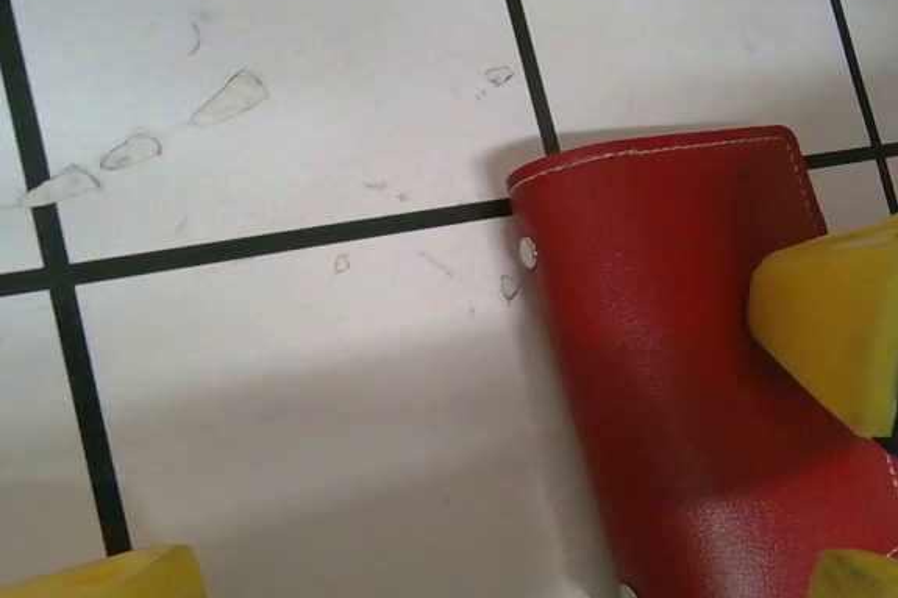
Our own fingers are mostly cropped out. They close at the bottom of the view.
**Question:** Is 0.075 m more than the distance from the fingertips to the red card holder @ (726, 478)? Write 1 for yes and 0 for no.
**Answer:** 1

